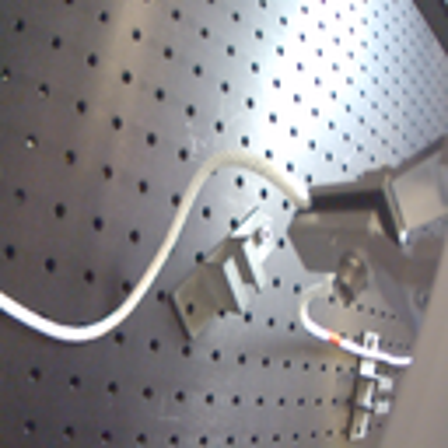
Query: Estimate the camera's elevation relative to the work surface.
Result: The camera is at 0.220 m.
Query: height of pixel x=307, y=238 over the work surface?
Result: Its height is 0.132 m.
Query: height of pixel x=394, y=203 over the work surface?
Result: Its height is 0.161 m.
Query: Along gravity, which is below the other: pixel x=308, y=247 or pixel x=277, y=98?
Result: It's pixel x=277, y=98.
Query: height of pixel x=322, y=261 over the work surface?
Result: It's 0.136 m up.
